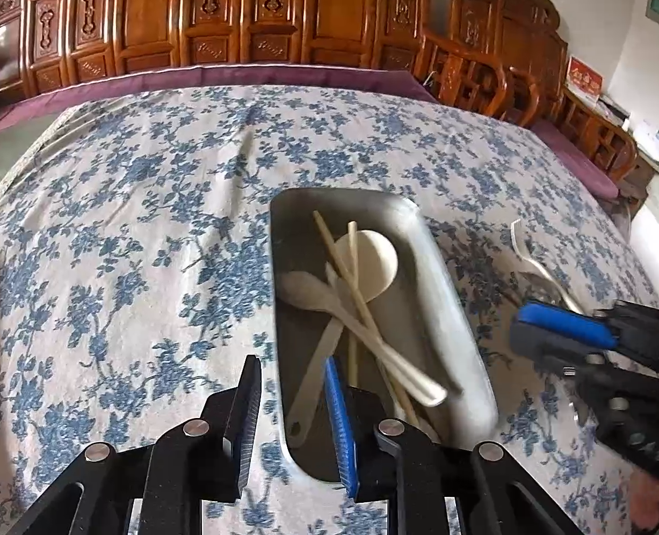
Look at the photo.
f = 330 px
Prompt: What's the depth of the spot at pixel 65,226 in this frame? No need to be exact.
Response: around 261 mm

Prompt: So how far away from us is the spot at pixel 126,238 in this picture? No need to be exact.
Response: around 264 mm

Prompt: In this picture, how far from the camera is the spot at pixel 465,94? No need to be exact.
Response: around 854 mm

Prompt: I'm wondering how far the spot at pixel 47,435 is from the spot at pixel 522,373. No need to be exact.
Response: around 374 mm

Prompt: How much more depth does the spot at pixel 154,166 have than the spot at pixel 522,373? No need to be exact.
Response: around 98 mm

